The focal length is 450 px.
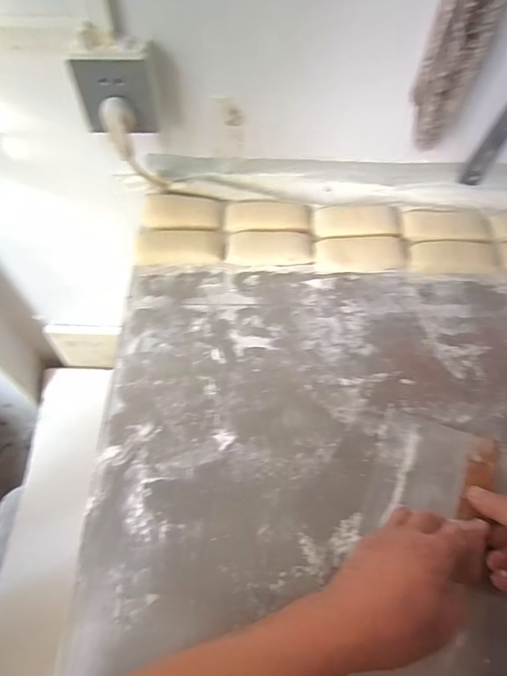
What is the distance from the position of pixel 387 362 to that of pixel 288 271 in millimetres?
176

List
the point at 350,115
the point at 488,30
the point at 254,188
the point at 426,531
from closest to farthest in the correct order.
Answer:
the point at 426,531, the point at 488,30, the point at 350,115, the point at 254,188

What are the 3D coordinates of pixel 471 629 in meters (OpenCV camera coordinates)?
(0.200, 0.267, 0.413)

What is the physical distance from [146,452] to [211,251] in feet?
0.918

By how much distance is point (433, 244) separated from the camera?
0.619 metres

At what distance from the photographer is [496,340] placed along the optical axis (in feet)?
1.813

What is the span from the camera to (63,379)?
116.9cm

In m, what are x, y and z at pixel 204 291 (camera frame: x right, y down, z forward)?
(-0.063, -0.060, 0.583)

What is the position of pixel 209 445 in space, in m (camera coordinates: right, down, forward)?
(-0.047, 0.116, 0.483)

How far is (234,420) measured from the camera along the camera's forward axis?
0.497m

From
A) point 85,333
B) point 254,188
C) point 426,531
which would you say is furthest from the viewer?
point 85,333

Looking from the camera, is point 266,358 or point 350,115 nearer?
point 266,358

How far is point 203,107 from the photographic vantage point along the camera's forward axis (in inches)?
22.73

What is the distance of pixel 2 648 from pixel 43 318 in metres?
0.692

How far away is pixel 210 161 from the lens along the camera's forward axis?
64.8cm

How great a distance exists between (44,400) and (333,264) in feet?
2.924

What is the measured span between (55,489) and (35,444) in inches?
5.18

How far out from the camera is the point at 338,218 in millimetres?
635

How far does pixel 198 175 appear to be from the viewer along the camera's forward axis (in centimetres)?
65.6

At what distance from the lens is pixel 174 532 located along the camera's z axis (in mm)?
440

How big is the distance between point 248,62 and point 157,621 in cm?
61.8

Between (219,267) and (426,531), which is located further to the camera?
(219,267)

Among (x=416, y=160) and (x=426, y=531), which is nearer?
(x=426, y=531)
